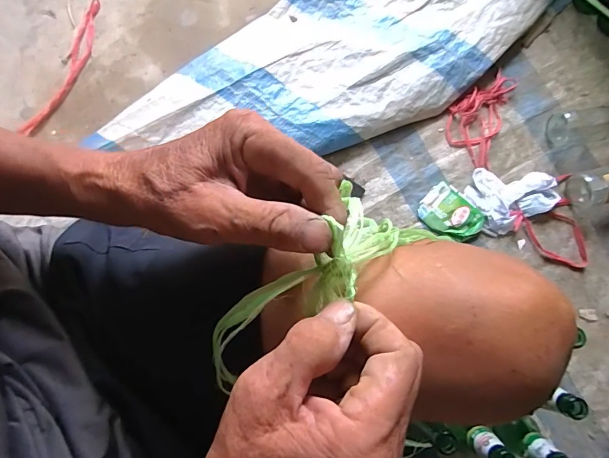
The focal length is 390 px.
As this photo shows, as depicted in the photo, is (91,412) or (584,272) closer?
(91,412)

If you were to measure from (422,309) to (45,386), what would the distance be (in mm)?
251

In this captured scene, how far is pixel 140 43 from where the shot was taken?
86.6 centimetres

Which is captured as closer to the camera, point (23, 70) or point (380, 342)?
point (380, 342)

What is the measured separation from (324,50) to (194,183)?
27.32 inches

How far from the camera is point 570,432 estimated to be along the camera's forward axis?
0.761 m

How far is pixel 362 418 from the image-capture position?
0.168m

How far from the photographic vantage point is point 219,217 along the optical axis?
196 millimetres

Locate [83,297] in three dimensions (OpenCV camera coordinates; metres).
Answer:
(-0.165, 0.051, 0.291)

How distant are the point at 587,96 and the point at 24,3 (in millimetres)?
1297

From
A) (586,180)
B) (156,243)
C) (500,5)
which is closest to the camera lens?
(156,243)

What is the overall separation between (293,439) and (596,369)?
0.852m

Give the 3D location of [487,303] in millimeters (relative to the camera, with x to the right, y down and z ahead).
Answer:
(107, 44, 228)

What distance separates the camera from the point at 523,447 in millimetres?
529

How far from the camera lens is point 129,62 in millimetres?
869

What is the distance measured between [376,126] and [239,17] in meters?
0.416

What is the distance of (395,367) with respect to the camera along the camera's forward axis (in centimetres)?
18.3

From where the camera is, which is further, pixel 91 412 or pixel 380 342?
pixel 91 412

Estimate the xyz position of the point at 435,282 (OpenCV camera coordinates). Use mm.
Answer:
(80, 33, 239)

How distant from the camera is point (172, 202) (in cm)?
20.1

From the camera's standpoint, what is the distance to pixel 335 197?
0.209 m

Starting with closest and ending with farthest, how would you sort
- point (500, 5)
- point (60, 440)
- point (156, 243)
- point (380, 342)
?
point (380, 342) → point (60, 440) → point (156, 243) → point (500, 5)

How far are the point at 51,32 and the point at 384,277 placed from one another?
1.011 meters
